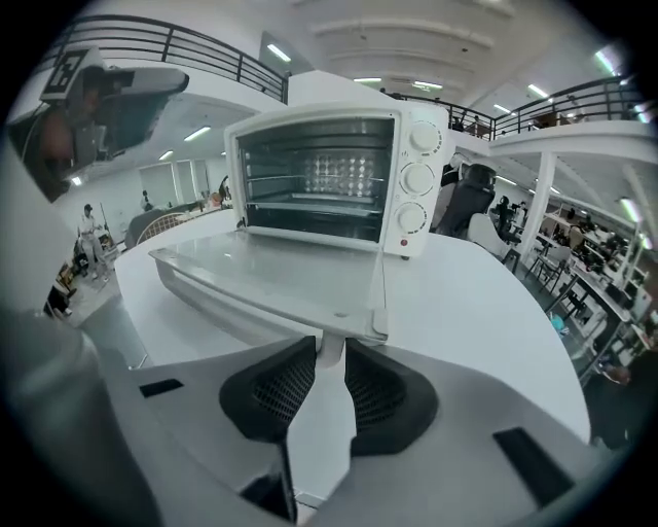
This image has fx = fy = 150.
Prompt: Looking at this photo, would you say pixel (245, 219) is nearer to the camera than pixel (460, 225)?
(1) Yes
(2) No
Response: (1) Yes

Prompt: Please report the distance between the lens and pixel (238, 186).
(1) 66 cm
(2) 32 cm
Response: (2) 32 cm

Prompt: Tell me if pixel (440, 229) is farther away than pixel (422, 198).
(1) No
(2) Yes
Response: (2) Yes

Prompt: What depth would a depth sensor at the camera report for pixel (397, 205)?
(1) 24 cm
(2) 5 cm
(3) 14 cm
(4) 8 cm
Response: (1) 24 cm

Prompt: Would you say pixel (451, 280) sits under 51 cm away from the camera?
(1) No
(2) Yes
Response: (2) Yes

